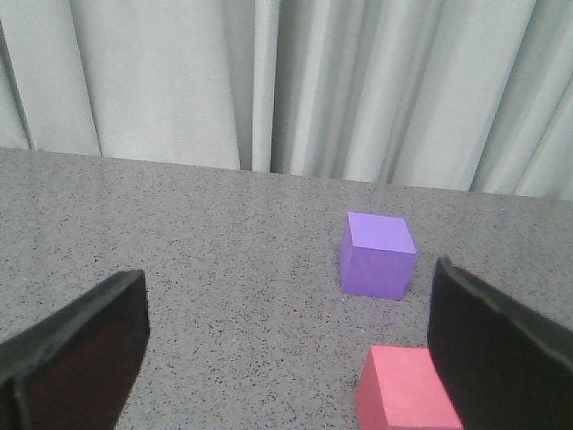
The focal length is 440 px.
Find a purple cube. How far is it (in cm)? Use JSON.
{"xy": [377, 255], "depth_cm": 41.6}
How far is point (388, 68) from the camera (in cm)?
58.3
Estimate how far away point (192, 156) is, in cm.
63.8
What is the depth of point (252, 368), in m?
0.356
